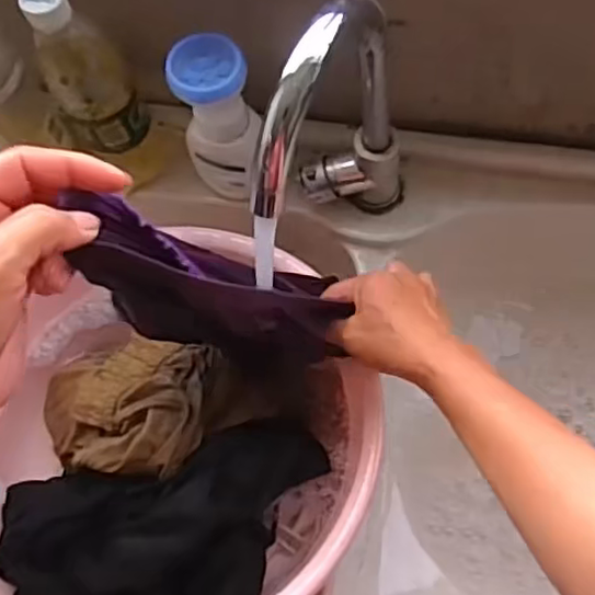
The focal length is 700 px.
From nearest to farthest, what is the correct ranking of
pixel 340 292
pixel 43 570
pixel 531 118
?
pixel 340 292 < pixel 43 570 < pixel 531 118

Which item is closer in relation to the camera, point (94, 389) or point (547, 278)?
point (94, 389)

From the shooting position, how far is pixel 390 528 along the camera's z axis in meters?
0.757

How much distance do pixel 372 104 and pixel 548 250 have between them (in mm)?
299

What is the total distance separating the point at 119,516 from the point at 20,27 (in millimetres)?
405

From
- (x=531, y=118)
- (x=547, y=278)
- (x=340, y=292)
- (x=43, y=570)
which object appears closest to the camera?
(x=340, y=292)

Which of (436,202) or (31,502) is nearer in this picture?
(31,502)

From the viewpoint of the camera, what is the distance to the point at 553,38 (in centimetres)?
60.3

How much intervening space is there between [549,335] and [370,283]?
0.370 meters

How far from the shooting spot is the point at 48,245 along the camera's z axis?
31.6 centimetres

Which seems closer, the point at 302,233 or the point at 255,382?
the point at 255,382

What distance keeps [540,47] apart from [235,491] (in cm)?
47.2

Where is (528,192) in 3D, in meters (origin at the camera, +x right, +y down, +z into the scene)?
(0.244, -0.111, 0.708)

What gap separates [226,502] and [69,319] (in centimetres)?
24.9

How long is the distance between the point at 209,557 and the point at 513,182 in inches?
17.78

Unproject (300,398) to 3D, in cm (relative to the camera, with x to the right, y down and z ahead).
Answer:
(0.6, 9.1, 65.1)

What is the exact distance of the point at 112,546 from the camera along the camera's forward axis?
58.4 centimetres

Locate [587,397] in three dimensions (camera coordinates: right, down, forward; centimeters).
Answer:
(33.3, 11.4, 77.1)

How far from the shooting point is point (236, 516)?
0.580 m

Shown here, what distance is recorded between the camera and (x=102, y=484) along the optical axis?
615 millimetres

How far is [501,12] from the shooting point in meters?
0.611

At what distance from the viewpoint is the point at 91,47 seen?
583 millimetres

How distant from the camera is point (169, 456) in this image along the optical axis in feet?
1.962
